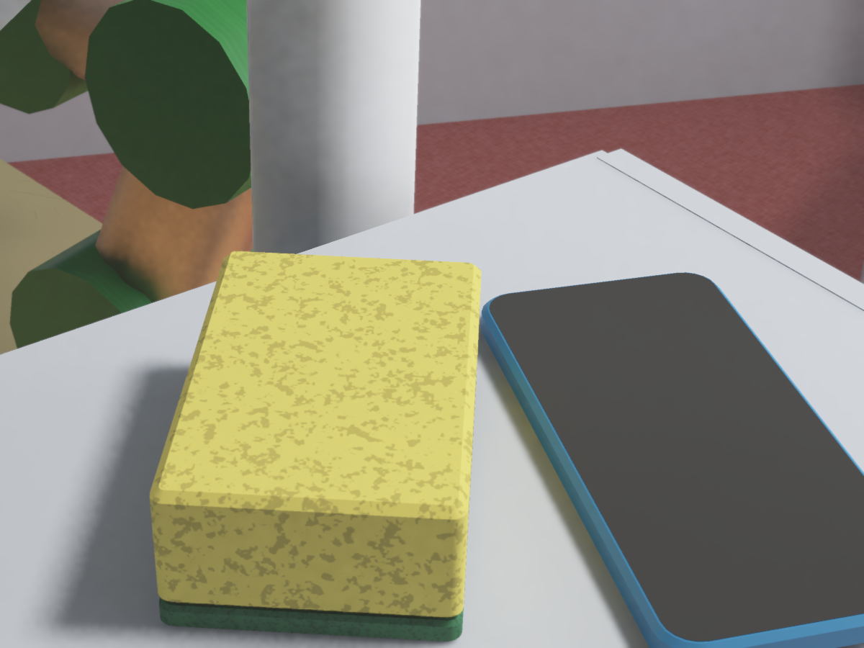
Measured from the camera, the sponge near (323, 451) is 346 mm away.
Looking through the camera, point (16, 446) is about 405 mm away.
From the viewpoint of this photo, point (526, 481) is 398 mm away.
The actual distance between the sponge near (323, 451) and point (127, 279) is close to 483 mm.
